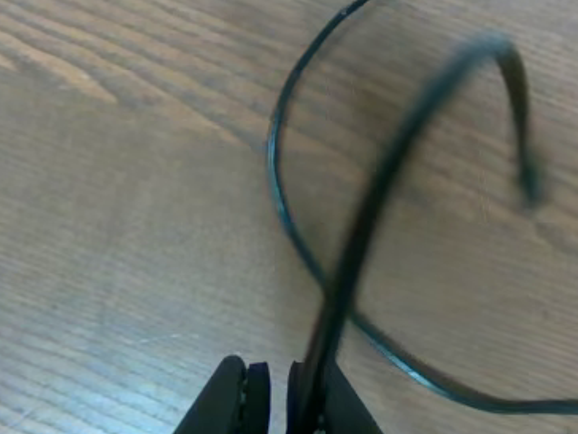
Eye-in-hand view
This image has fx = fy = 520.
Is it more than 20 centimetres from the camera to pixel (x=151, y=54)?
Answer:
Yes.
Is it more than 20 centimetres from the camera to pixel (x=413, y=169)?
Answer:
Yes.
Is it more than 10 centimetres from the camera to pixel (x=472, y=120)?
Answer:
Yes.
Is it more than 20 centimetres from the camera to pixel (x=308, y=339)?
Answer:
Yes.
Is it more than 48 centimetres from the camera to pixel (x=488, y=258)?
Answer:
No.
